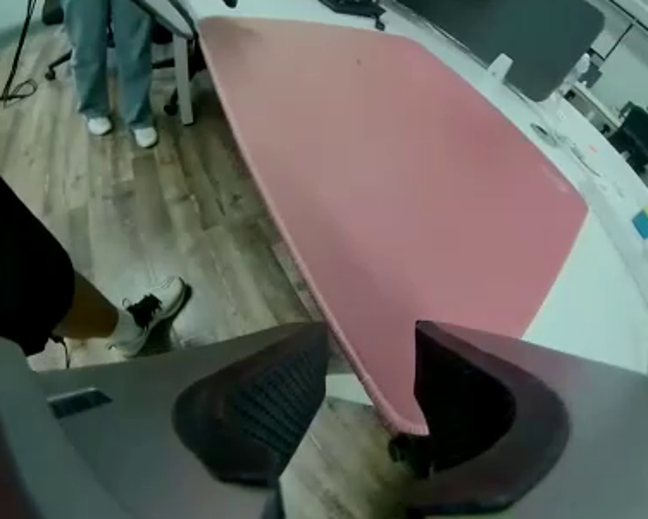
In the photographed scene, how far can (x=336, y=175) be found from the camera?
0.17 m

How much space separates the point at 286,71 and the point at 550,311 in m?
0.32

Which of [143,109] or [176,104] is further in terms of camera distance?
[176,104]

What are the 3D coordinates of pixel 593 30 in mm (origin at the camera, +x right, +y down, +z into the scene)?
(481, -388, 190)

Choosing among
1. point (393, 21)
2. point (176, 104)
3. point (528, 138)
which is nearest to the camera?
point (528, 138)

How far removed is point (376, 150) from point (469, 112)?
197mm

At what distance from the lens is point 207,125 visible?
1.17 m

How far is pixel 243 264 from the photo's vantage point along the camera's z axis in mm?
944

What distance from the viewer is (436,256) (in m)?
0.16

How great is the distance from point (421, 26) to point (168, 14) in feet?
1.95

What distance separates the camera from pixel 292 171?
0.527ft

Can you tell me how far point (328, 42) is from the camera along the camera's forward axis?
0.26 m

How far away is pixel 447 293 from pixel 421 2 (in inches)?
29.66

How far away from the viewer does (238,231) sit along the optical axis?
38.94 inches

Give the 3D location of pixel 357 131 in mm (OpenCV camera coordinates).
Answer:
(25, -103, 192)

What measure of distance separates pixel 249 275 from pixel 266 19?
788 mm

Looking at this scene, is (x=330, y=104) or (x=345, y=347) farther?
(x=330, y=104)

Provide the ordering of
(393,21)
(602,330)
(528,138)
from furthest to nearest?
1. (393,21)
2. (528,138)
3. (602,330)

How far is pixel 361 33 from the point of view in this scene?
0.31 m

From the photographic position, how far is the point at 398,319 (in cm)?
13.6

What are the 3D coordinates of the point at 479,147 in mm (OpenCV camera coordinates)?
(170, -118, 233)

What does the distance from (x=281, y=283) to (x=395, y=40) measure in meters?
0.81

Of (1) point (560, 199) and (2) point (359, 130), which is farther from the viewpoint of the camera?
(1) point (560, 199)
